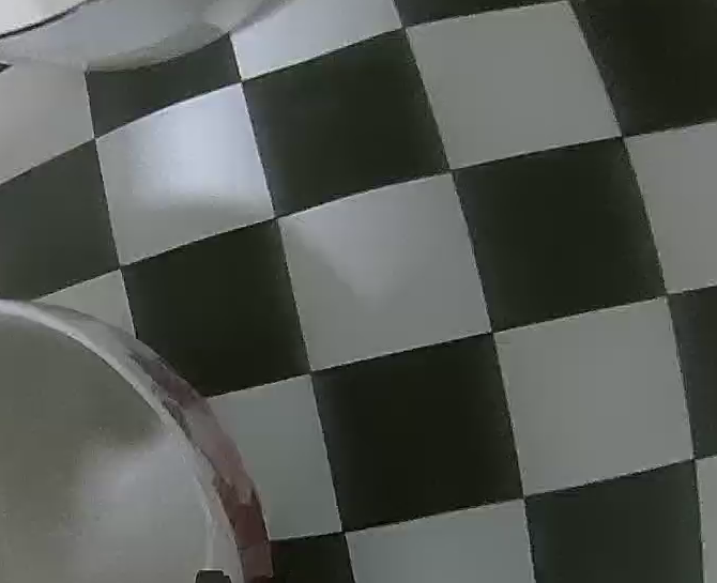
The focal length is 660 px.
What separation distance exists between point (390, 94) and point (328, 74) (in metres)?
0.016

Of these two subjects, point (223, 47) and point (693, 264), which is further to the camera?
point (223, 47)

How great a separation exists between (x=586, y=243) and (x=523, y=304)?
0.020 m

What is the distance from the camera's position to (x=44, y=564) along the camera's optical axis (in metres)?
0.130

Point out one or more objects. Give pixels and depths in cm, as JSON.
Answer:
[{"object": "black-and-white tablecloth", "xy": [575, 338], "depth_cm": 14.2}]

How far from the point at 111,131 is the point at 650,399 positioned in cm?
14.8

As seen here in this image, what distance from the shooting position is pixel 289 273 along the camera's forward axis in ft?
0.504

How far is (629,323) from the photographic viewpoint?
0.460 ft

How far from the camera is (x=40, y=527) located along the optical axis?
130mm

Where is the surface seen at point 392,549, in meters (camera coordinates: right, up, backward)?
(0.009, -0.059, -0.145)

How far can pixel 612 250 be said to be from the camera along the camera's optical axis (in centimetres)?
14.2

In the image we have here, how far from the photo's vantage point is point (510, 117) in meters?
0.148

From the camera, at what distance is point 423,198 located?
15.0 cm

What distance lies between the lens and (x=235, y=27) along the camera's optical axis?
160 millimetres

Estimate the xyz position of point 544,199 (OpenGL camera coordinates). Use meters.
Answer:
(0.042, 0.022, -0.145)

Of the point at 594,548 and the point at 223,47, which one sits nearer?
the point at 594,548

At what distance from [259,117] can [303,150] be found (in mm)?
14
